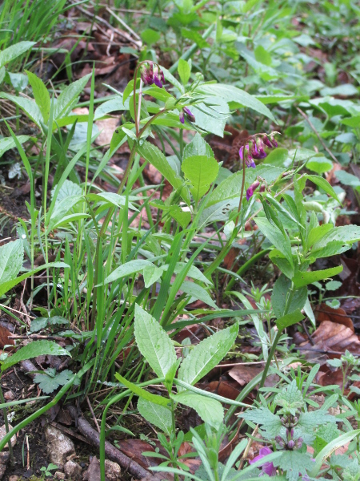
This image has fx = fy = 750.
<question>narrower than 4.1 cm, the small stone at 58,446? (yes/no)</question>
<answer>Yes.</answer>
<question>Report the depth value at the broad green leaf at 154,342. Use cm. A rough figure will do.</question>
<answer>~63 cm.</answer>
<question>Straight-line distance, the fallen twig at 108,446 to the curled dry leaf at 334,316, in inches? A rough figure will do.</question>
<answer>~15 in.</answer>
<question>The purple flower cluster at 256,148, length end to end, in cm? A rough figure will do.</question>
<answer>~4 cm.</answer>
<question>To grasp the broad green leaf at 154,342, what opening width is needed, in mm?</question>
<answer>~27 mm.</answer>
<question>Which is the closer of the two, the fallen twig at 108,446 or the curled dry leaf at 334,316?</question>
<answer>The fallen twig.</answer>
